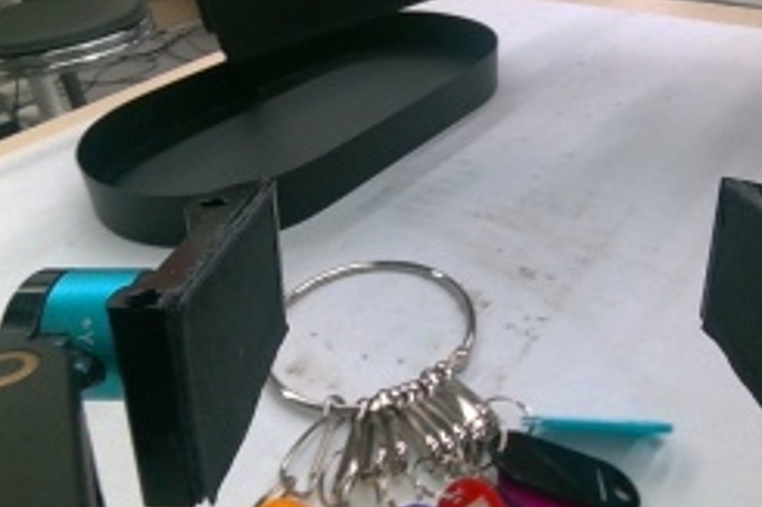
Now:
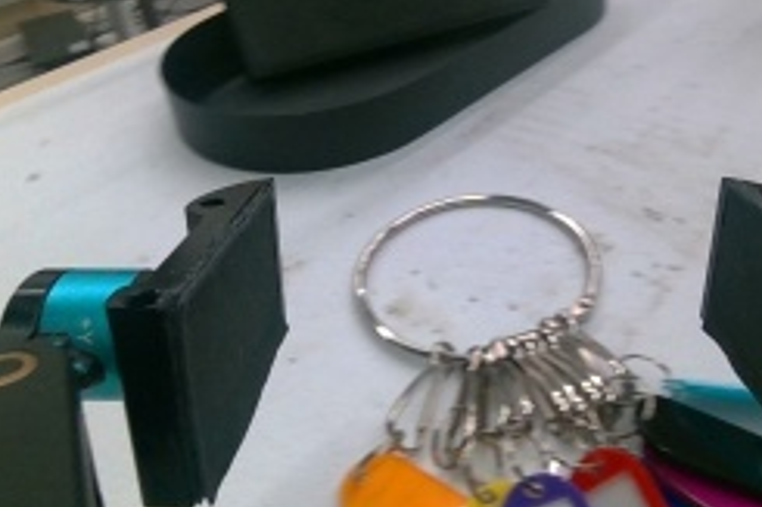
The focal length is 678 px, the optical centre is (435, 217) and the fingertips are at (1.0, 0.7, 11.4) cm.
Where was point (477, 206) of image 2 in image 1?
[372, 272]
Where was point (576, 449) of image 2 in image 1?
[444, 482]
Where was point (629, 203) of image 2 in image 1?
[507, 263]
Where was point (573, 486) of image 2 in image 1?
out of view
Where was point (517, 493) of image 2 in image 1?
out of view
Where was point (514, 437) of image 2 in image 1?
[393, 475]
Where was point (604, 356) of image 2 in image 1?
[473, 400]
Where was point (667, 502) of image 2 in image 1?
out of view
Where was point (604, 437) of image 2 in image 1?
[468, 469]
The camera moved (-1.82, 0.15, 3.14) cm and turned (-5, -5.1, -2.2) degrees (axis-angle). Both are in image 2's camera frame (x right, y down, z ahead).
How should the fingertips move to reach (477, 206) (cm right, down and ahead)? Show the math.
Match in image 1: (372, 272)
Lens distortion: small
With the camera's turn undone = (372, 272) rotated by (5, 5.1, 2.2) degrees = (432, 211)
Shift in x = 432 - 477 = -45 px
Pixels from centre = 432 - 435 = -3 px
Depth = (focal length × move right - pixels from centre × move ahead) / shift = (678 × (-1.82) - (-3) × 3.14) / (-45) = (-1233.96 - (-9.42)) / (-45) = -1224.54 / (-45) = 27.2 cm
Right of the camera = (x - centre x) × depth / focal length = (477 - 435) × 27.2 / 678 = 1.7 cm
Down from the camera = (y - centre y) × depth / focal length = (206 - 217) × 27.2 / 678 = -0.4 cm
Offset = (right, down, depth) - fingertips = (1.7, -0.4, 27.2) - (1.0, 0.7, 11.4) = (0.7, -1.1, 15.8) cm
Would closing now pinch that exact spot? no
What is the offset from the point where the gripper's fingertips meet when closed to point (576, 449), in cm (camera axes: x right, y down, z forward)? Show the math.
Match in image 1: (444, 482)
Lens distortion: small
With the camera's turn undone = (444, 482) rotated by (5, 5.1, 2.2) degrees = (495, 418)
Shift in x = 495 - 576 = -81 px
Pixels from centre = 495 - 435 = 60 px
Depth = (focal length × move right - pixels from centre × move ahead) / shift = (678 × (-1.82) - 60 × 3.14) / (-81) = (-1233.96 - 188.4) / (-81) = -1422.36 / (-81) = 17.6 cm
Right of the camera = (x - centre x) × depth / focal length = (576 - 435) × 17.6 / 678 = 3.7 cm
Down from the camera = (y - centre y) × depth / focal length = (449 - 217) × 17.6 / 678 = 6.0 cm
Offset = (right, down, depth) - fingertips = (3.7, 6.0, 17.6) - (1.0, 0.7, 11.4) = (2.7, 5.3, 6.2) cm
Would closing now pinch that exact spot? no
